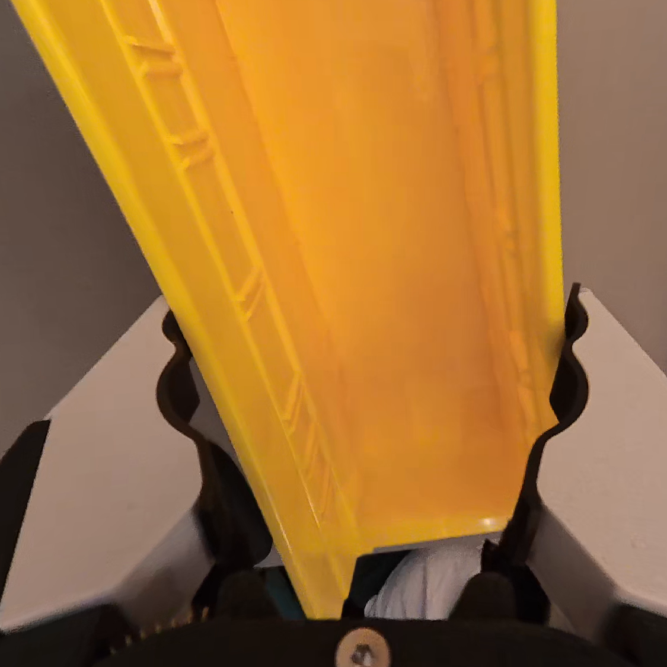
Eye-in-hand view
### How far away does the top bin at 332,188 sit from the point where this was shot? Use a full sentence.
From the viewpoint of this photo, the top bin at 332,188 is 0.196m away.

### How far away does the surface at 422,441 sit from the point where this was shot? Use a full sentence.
From the viewpoint of this photo, the surface at 422,441 is 0.246m away.

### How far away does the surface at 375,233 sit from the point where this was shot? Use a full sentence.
From the viewpoint of this photo, the surface at 375,233 is 0.203m away.

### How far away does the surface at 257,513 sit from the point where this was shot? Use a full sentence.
From the viewpoint of this photo, the surface at 257,513 is 0.473m away.

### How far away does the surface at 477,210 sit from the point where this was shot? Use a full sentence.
From the viewpoint of this photo, the surface at 477,210 is 0.171m away.

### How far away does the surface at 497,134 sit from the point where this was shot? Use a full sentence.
From the viewpoint of this photo, the surface at 497,134 is 0.126m away.

